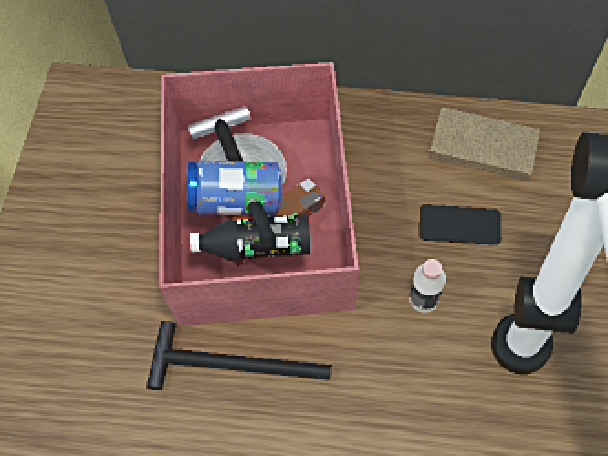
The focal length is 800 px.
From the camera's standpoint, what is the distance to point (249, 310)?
52.29 inches

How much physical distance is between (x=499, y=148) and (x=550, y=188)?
121mm

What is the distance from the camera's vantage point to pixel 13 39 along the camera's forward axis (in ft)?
8.934

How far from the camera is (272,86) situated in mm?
1436

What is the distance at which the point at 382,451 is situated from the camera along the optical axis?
125.8 centimetres

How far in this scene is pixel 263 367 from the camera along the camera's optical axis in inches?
51.24

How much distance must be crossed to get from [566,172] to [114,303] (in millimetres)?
855

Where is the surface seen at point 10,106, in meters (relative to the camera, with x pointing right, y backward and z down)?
(-0.938, -2.597, -0.389)

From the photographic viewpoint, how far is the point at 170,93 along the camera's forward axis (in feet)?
4.706

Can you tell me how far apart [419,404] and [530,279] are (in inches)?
11.49

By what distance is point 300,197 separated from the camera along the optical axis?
1.423 m

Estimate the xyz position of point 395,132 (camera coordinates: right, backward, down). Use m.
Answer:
(0.177, -1.526, -0.185)

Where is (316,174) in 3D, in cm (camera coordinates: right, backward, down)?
(2.4, -148.6, -10.1)

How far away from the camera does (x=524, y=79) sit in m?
1.978

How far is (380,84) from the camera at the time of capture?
6.801 feet

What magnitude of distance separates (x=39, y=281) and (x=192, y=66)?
882mm
